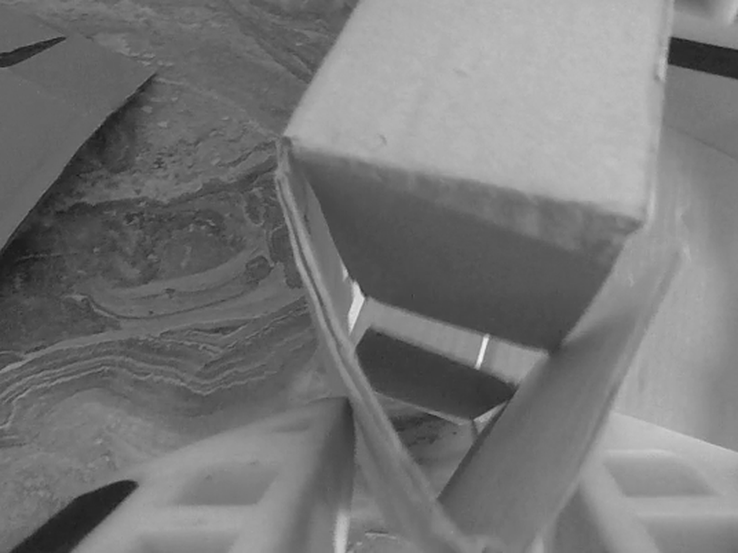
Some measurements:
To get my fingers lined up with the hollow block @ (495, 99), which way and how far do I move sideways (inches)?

right: 0.2 in

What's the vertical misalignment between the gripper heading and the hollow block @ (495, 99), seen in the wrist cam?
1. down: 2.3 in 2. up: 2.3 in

2

